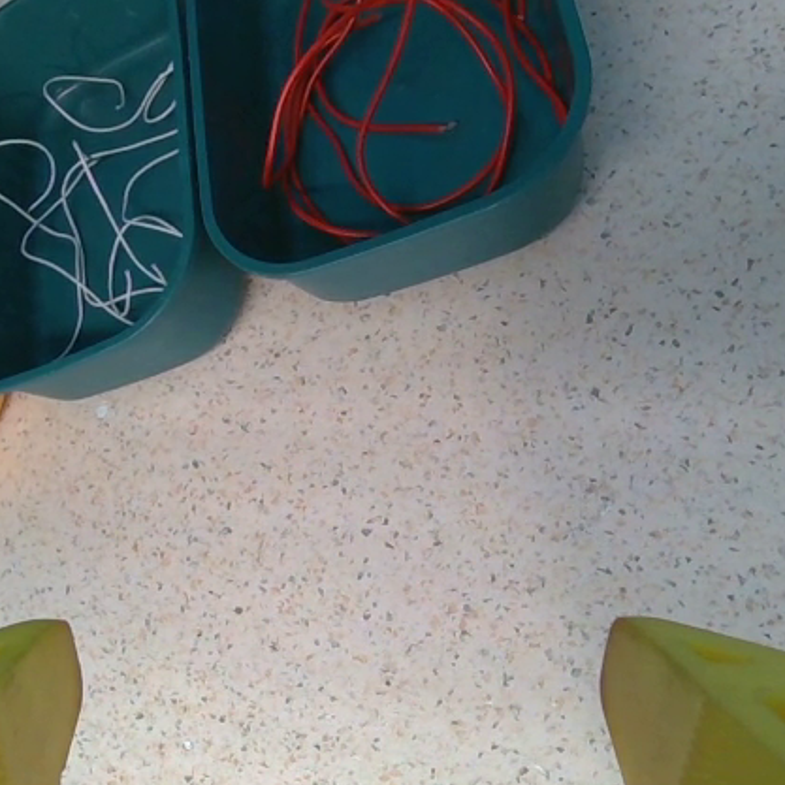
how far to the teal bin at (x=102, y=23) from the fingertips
Roughly 44.9cm.
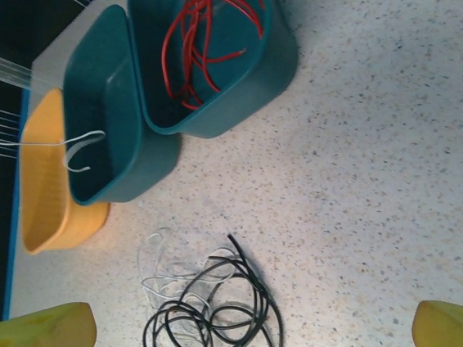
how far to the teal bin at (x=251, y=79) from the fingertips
Roughly 21.1cm.
